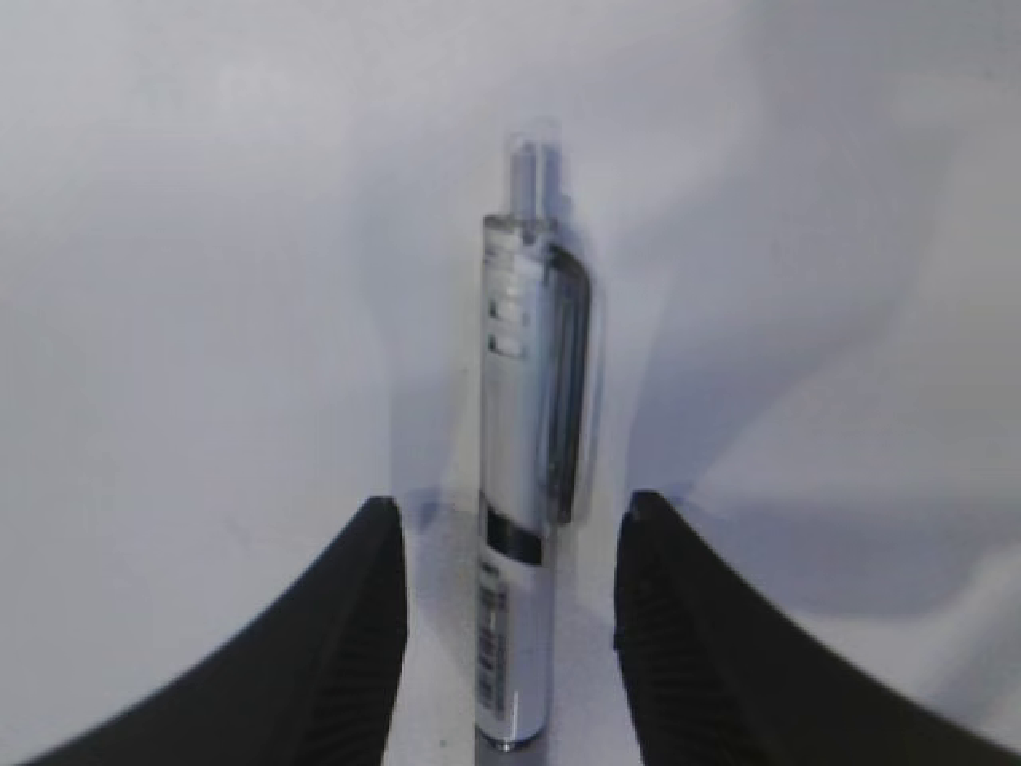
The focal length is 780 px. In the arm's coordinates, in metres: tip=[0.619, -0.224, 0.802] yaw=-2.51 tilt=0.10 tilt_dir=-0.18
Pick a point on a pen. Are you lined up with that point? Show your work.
Pen: at (527, 463)
Going straight down, the gripper lands at: (506, 516)
Error right in the picture ≈ 0.003 m
Error up in the picture ≈ 0.010 m
Picture right, in the arm's axes = (cos(yaw), sin(yaw)) = (cos(-2.51), sin(-2.51)) = (-0.807, -0.590)
Picture up, in the arm's axes = (-sin(yaw), cos(yaw)) = (0.590, -0.807)
Move = error right × picture right + error up × picture up = 0.003 × (-0.807, -0.590) + 0.010 × (0.590, -0.807) = (0.003, -0.010) m
Goal = tip + move = (0.619, -0.224) + (0.003, -0.010) = (0.622, -0.234) m
Distance to move = √(0.003² + (-0.010)²) = 0.010 m
Lined up (within 0.02 m)? 0.010 < 0.02, so yes
